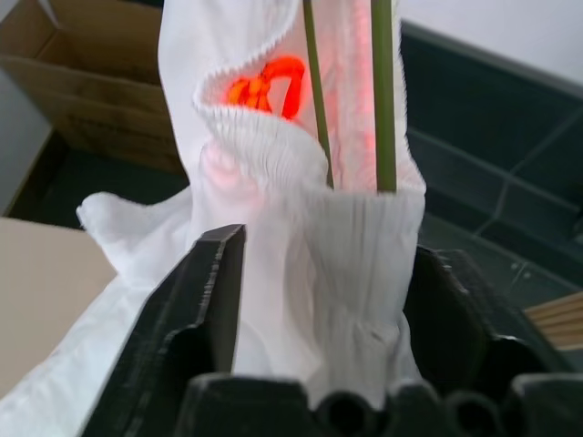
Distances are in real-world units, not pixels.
the point at (x=370, y=380) / the point at (x=334, y=266) distance = 1.0 in
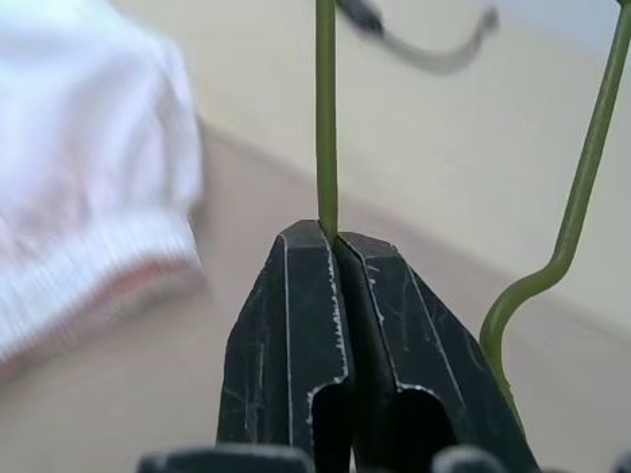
the point at (x=364, y=460) / the point at (x=325, y=356) distance = 0.6 in
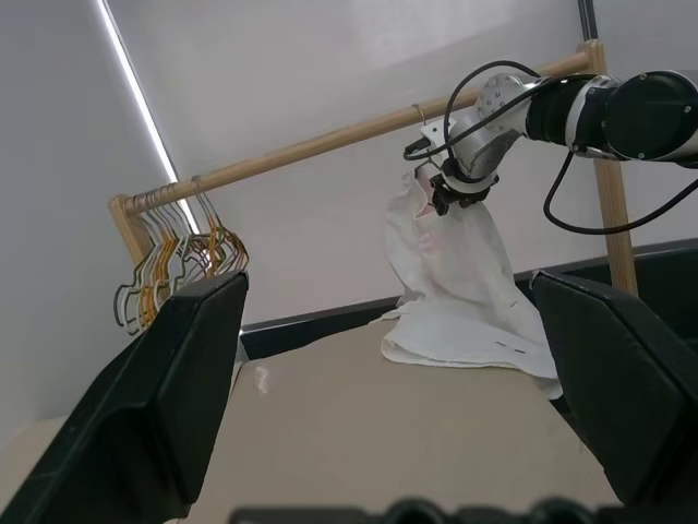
the point at (x=481, y=318) / the wooden rail at (x=360, y=134) distance = 13.2 in
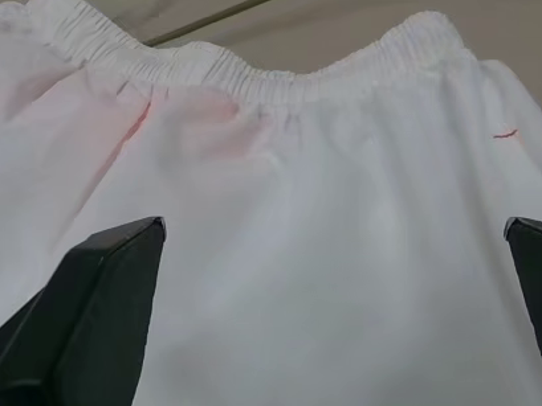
the point at (x=147, y=82) / the gathered waistband at (x=261, y=80) distance = 2.1 in
